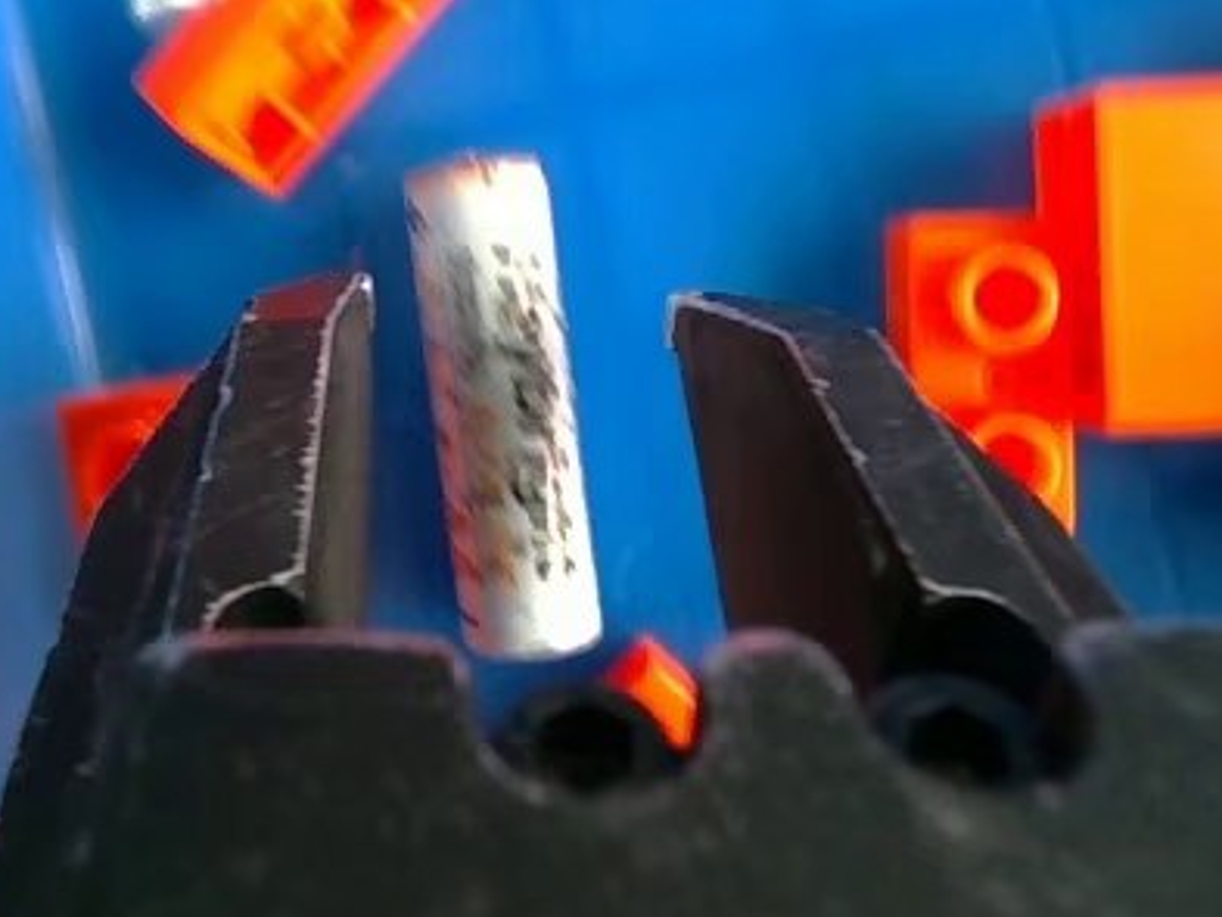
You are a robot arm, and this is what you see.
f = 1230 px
Horizontal direction for moving the orange brick located at column 1176, row 184 to the battery located at column 477, row 209? (left/right)

left

Is the battery located at column 477, row 209 too wide to fit between the fingers when they open to 3 centimeters? (Y/N)

N

